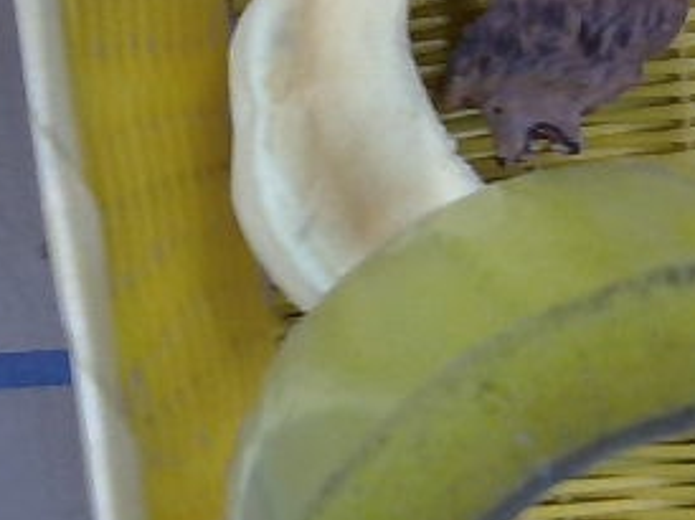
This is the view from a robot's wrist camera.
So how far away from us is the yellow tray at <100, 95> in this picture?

24.0 cm

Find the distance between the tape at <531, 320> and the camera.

11.7 cm

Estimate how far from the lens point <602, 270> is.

11.9 cm

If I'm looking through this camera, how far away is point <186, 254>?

26.9 cm

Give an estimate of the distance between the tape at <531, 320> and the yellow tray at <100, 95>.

14.6 cm

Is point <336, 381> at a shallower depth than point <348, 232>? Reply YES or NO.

YES

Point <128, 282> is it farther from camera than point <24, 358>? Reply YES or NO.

NO

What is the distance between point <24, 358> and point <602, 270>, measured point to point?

22.1 cm

